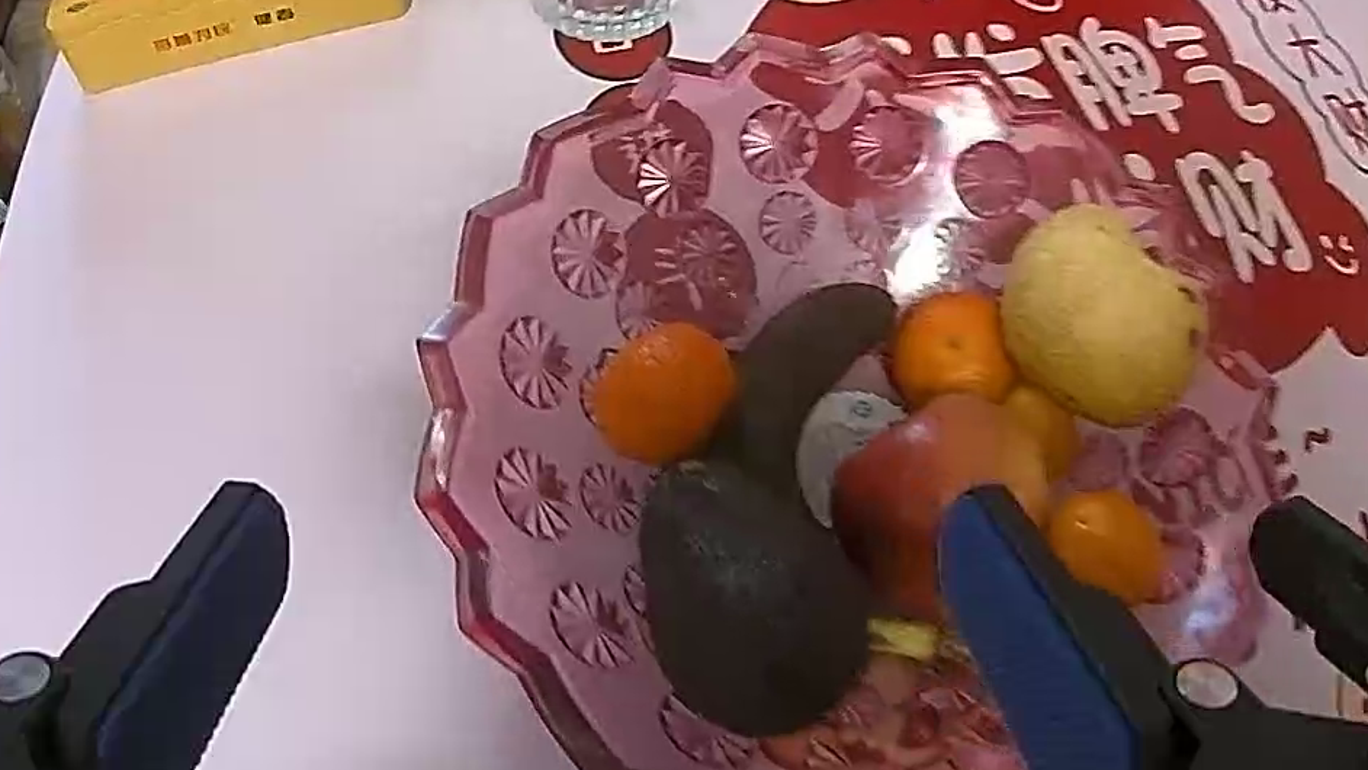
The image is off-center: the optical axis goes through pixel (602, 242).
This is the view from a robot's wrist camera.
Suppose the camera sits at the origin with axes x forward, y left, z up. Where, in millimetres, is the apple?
240, -102, -55
